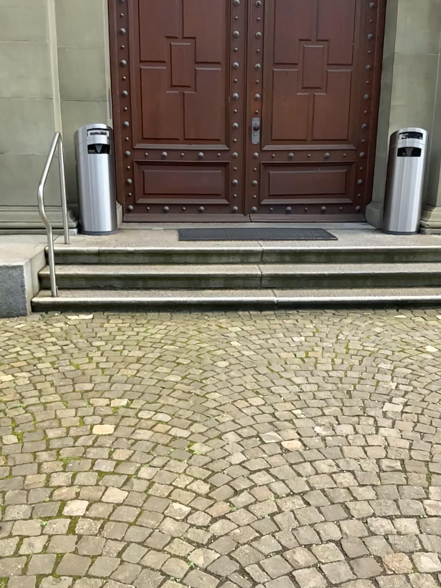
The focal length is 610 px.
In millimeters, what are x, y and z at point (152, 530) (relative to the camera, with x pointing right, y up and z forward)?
(-241, -840, 2162)

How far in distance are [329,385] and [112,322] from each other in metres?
1.82

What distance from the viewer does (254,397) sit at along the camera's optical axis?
128 inches

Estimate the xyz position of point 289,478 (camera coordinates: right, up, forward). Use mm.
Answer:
(280, -757, 2498)

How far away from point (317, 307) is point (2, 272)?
2425 millimetres

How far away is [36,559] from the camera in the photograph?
2020 millimetres

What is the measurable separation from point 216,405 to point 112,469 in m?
0.75

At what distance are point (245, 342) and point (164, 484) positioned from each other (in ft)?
5.60

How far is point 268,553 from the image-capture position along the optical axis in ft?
6.71

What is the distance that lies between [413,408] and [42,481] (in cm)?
180

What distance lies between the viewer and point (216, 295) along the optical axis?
4.79 metres

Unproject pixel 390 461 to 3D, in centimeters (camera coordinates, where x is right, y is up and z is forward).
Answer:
(73, -71, 260)

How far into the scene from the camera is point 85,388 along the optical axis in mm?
3333

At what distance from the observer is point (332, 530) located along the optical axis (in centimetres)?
217

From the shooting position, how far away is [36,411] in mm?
3055

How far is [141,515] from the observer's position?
2.25 meters

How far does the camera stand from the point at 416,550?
206 cm
